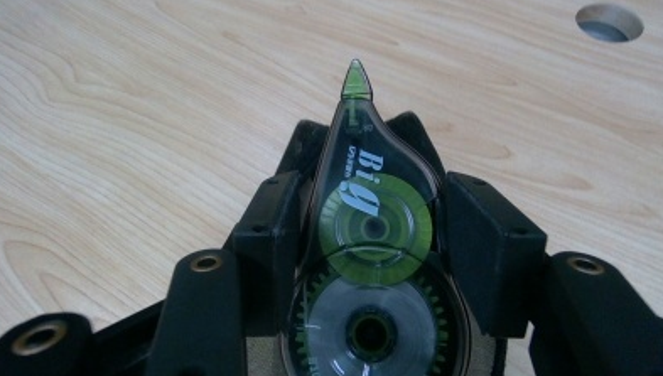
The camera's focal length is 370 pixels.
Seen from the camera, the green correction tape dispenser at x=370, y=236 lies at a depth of 3.3 inches.
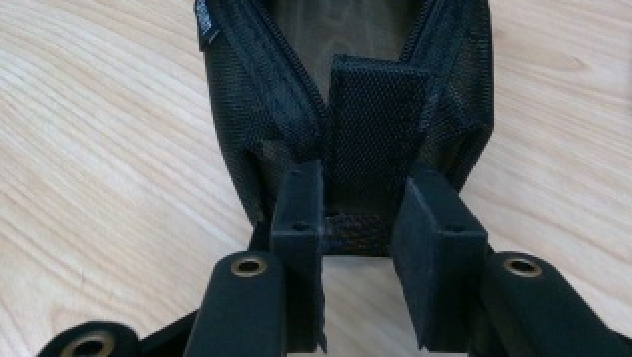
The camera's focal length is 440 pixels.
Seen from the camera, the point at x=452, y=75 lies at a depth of 3.8 inches.
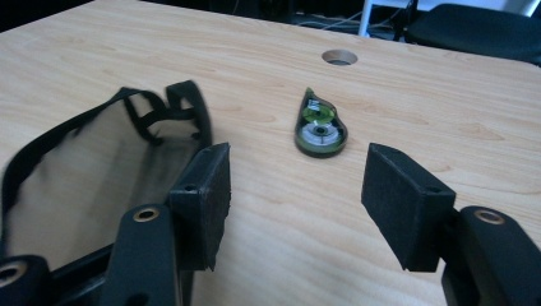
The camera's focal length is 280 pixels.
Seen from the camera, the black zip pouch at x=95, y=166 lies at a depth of 9.8 inches.
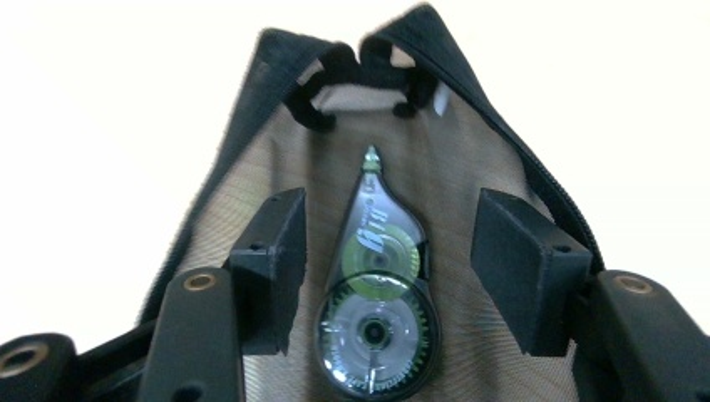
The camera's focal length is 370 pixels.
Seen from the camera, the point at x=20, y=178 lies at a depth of 7.4 inches.
